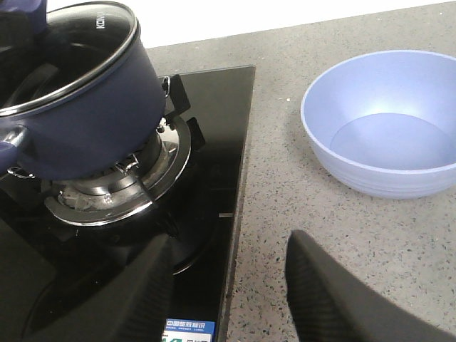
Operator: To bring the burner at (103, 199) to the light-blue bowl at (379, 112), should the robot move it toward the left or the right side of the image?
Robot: right
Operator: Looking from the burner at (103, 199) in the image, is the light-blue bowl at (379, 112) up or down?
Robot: up
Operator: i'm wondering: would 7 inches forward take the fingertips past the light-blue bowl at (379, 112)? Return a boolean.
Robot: false
